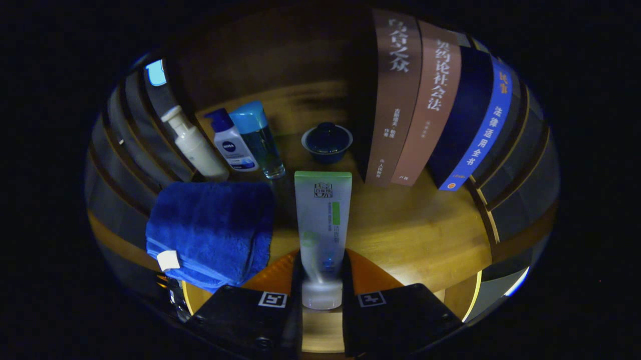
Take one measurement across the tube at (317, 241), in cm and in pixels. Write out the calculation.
Physical size ≈ 3.1 cm
Edges: (299, 241), (346, 241)
Apparent size = 346 - 299 = 47 px
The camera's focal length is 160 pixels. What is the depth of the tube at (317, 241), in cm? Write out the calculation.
Distance from the camera = focal length × physical size / apparent size = 160 × 3.1 / 47 = 10.6 cm
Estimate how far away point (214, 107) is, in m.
0.24
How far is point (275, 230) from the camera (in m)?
0.20
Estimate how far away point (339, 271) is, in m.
0.11
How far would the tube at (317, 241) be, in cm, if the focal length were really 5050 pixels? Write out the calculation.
Distance from the camera = focal length × physical size / apparent size = 5050 × 3.1 / 47 = 333.1 cm
